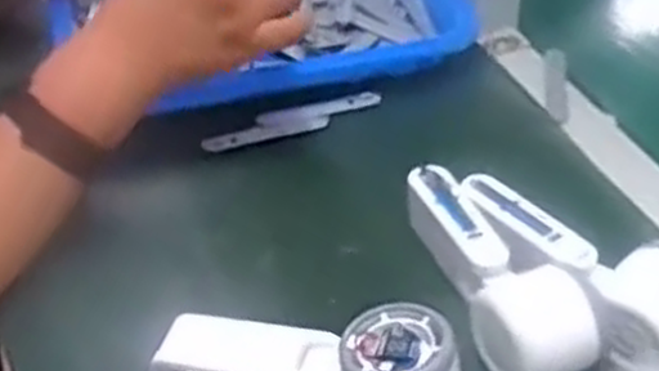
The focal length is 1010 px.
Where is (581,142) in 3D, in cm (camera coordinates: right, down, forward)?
(17.4, -3.0, 71.9)

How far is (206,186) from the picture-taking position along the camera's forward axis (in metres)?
0.683

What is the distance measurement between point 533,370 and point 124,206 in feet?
0.944

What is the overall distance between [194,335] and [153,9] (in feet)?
0.644

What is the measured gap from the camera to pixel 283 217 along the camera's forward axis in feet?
2.143

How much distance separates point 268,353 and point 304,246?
0.354 feet

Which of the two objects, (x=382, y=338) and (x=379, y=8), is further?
(x=379, y=8)

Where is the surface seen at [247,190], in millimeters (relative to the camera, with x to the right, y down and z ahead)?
(-55, 3, 678)

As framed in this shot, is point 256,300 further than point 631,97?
No

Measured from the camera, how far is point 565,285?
0.531 meters

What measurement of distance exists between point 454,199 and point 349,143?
134 mm

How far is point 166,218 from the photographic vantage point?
64.9 centimetres

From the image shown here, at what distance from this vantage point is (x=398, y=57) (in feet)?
2.533

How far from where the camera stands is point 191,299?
589 mm

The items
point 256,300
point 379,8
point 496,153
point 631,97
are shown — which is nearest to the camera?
point 256,300

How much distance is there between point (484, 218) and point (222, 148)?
0.206m

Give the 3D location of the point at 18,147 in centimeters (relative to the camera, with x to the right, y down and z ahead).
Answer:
(-19.2, -2.4, 60.9)

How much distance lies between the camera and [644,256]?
55.8 centimetres

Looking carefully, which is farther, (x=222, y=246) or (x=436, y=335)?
(x=222, y=246)

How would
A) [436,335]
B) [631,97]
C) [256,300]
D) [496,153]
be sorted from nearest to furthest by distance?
[436,335]
[256,300]
[496,153]
[631,97]

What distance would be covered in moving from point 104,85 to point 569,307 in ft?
0.983

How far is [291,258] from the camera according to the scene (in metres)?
0.622

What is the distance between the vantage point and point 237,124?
2.441 ft
